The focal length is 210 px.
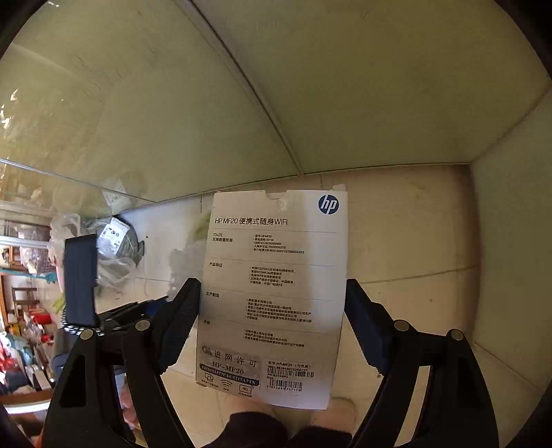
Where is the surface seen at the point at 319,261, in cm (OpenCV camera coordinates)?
(2.4, 1.6, 9.9)

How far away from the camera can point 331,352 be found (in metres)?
0.084

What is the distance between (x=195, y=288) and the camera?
0.111 metres

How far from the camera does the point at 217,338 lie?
102mm

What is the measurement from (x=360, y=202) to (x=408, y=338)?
0.914ft

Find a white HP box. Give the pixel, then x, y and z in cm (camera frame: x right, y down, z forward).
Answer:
(276, 276), at (0.3, 2.4, 10.3)

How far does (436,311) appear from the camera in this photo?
25.3cm

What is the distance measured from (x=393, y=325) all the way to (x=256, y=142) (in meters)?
0.155

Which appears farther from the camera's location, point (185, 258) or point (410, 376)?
point (185, 258)

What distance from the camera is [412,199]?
0.282 m

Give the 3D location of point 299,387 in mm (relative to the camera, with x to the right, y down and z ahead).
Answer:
(15, 79, 82)

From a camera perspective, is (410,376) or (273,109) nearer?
(410,376)

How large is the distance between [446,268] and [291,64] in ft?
1.211

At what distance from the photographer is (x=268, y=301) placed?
0.329 ft

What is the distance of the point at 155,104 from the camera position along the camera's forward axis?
0.098 metres

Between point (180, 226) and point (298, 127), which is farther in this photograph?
point (180, 226)

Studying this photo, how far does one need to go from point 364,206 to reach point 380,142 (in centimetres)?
17.2

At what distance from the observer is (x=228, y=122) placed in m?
0.131
